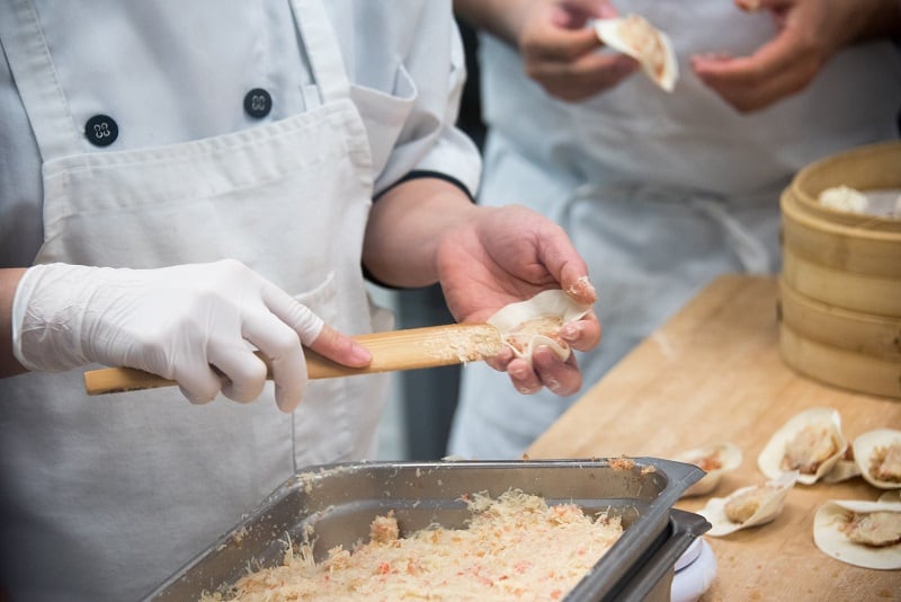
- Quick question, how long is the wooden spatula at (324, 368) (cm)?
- around 25.0 cm
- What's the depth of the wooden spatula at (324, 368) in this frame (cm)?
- That's 95.5 cm.
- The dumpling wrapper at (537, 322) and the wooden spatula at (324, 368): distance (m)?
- Somewhere around 0.165 m.
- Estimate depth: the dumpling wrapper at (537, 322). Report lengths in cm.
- Looks like 105.3 cm.
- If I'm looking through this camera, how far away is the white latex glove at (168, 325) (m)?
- Depth: 0.889 m.
